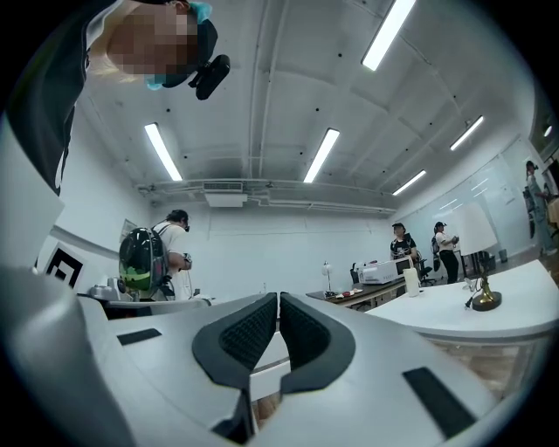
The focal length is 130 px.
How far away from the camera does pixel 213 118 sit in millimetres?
1705

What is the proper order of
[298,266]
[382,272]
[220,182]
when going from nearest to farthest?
[382,272] < [220,182] < [298,266]

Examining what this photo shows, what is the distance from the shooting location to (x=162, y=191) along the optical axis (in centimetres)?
242.1

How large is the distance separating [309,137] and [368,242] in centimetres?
363.8

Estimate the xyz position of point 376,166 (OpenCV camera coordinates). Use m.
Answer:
(2.949, -1.815, 3.277)

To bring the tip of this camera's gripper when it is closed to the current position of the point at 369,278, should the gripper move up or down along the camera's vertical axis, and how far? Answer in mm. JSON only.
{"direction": "down", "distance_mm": 640}

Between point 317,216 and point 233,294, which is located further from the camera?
point 317,216

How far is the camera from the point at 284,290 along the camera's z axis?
2.90 m

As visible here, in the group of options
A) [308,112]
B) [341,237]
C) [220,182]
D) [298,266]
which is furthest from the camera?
[341,237]

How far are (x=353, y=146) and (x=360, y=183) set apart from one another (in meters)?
1.82

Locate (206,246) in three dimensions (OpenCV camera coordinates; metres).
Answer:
(-1.750, 0.507, 2.880)

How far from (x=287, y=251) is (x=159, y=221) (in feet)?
11.54

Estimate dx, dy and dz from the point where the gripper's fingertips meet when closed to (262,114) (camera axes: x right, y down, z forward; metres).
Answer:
(-0.287, -1.951, 1.732)

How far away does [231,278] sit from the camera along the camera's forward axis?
275.6 cm

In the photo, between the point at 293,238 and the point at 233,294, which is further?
the point at 293,238

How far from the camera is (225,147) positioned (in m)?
2.27

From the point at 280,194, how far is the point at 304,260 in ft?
6.20

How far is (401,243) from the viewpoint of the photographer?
5.199ft

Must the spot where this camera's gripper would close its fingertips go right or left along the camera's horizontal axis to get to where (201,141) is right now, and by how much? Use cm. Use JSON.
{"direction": "left", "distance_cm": 149.5}

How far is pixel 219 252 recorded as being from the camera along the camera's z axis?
2.90 meters

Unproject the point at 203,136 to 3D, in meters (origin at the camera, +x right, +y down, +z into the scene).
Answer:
(-1.427, -1.660, 1.960)

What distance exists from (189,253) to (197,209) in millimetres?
1153

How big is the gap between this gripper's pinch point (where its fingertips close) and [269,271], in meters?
3.08

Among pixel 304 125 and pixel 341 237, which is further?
pixel 341 237

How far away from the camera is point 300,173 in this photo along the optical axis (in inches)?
136.83

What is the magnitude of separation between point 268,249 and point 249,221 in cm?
87.7

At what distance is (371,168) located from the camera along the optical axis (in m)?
3.40
